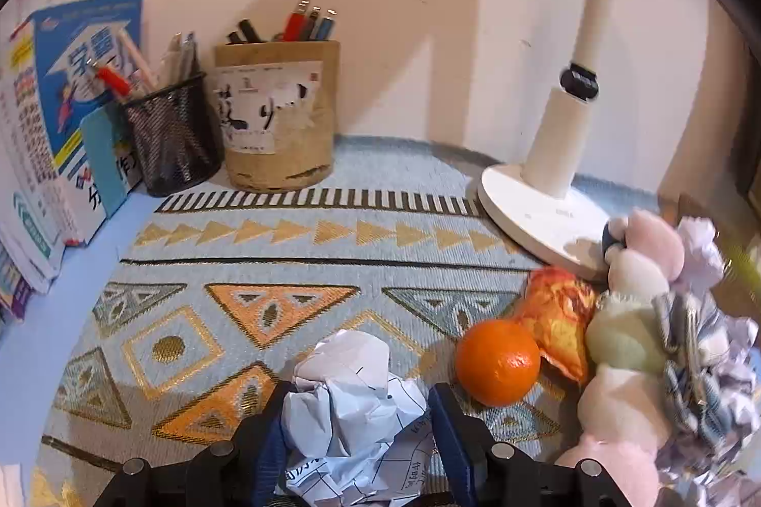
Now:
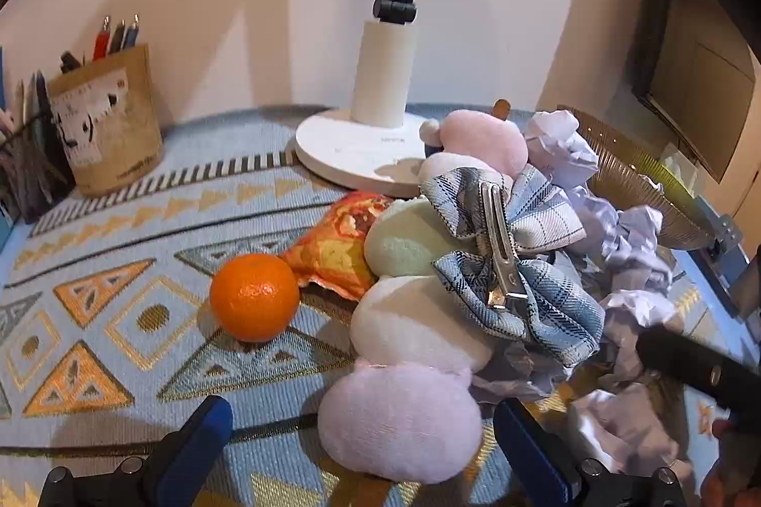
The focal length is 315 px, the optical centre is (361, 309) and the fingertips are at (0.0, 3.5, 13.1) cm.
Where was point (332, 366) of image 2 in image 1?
[547, 434]
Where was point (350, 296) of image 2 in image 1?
[570, 374]
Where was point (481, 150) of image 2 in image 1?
[659, 256]
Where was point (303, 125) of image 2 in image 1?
[485, 177]
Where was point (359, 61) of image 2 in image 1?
[541, 126]
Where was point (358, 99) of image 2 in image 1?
[534, 163]
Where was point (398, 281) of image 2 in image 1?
[622, 373]
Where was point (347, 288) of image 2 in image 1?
[569, 367]
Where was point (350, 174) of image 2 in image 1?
[543, 245]
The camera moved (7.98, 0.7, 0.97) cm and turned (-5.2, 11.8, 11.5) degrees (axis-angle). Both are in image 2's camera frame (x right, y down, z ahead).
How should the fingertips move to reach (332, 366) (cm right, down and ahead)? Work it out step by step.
Match in image 1: (547, 434)
Lens distortion: too large to triangulate
Depth ≈ 12.8 cm
Right of the camera = (x − centre x) × depth / focal length = (332 − 361) × 12.8 / 315 = -1.2 cm
Down from the camera = (y − centre y) × depth / focal length = (366 − 309) × 12.8 / 315 = 2.3 cm
Offset = (right, down, depth) − fingertips = (-1.2, 2.3, 12.8) − (0.0, 3.5, 13.1) = (-1.2, -1.2, -0.3) cm
Is that point where the fingertips would close? maybe
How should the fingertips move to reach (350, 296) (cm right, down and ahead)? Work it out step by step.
Match in image 1: (570, 374)
Lens distortion: too large to triangulate
Depth ≈ 13.4 cm
Right of the camera = (x − centre x) × depth / focal length = (350 − 361) × 13.4 / 315 = -0.5 cm
Down from the camera = (y − centre y) × depth / focal length = (296 − 309) × 13.4 / 315 = -0.6 cm
Offset = (right, down, depth) − fingertips = (-0.5, -0.6, 13.4) − (0.0, 3.5, 13.1) = (-0.5, -4.1, 0.3) cm
Is that point where the fingertips would close? no
